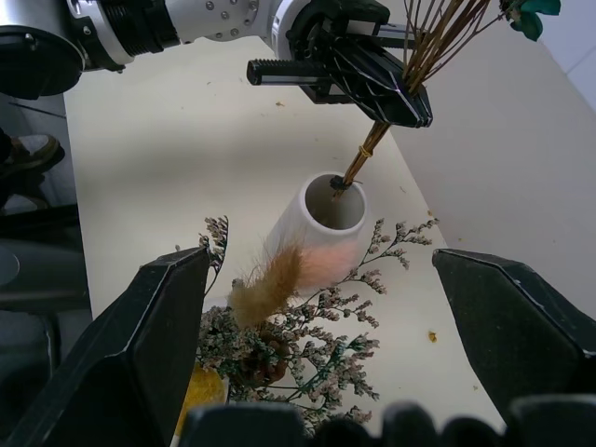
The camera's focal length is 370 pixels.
Checking: how far is the surface at column 186, row 323 from my camera right now? Roughly is fine. -> Somewhere near 3 in.
Tell me which of the surface at column 72, row 70 and the surface at column 486, row 258 is more distant from the lens. -> It's the surface at column 72, row 70.
Compute the depth of the surface at column 78, row 27 in camera coordinates. Roughly is fine. -> Roughly 10 in.
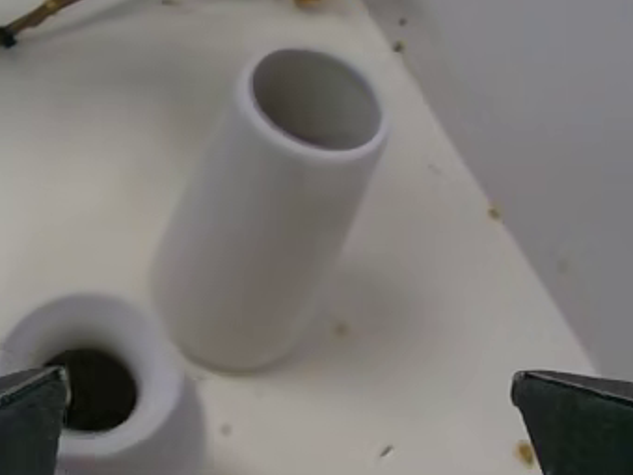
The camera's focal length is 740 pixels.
Checking: how far is the surface at column 311, row 157 from my camera right now? Roughly is fine. -> Somewhere near 10 in.
Tell me which of the surface at column 345, row 345 and the surface at column 291, row 174 is more distant from the lens. -> It's the surface at column 345, row 345.
Compute the depth of the surface at column 261, row 241 in camera coordinates. Roughly is fine. -> Roughly 11 in.
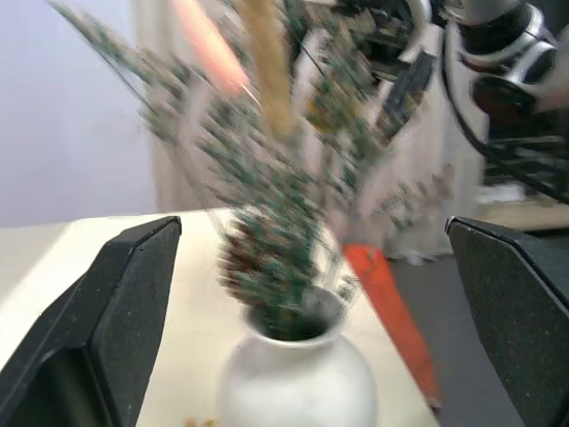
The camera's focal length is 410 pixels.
Checking: how far is the surface at column 328, row 332 from my camera right now? Roughly is fine. -> Somewhere near 8 in.
Tell me which of the surface at column 1, row 311 and the surface at column 279, row 196 is more distant from the lens. -> It's the surface at column 1, row 311.
Compute the depth of the surface at column 159, row 316 in camera coordinates. Roughly is fine. -> Roughly 3 in.
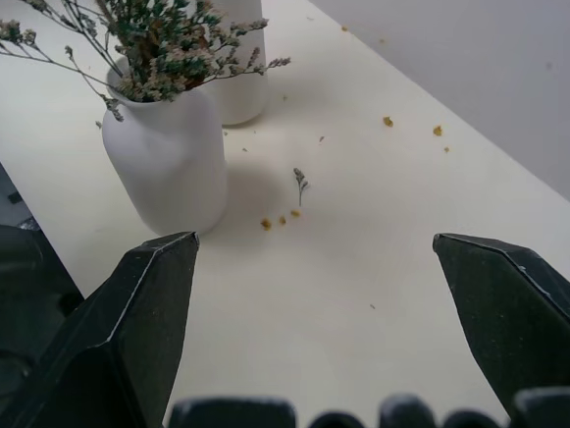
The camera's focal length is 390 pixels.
Checking: how far is the surface at column 186, row 5 from my camera right now? Roughly is fine. -> Somewhere near 7 in.
Tell me which of the surface at column 122, row 51 and the surface at column 394, row 95 is more distant from the lens. -> It's the surface at column 394, row 95.
Compute the depth of the surface at column 212, row 234 in camera coordinates. Roughly is fine. -> Roughly 13 in.
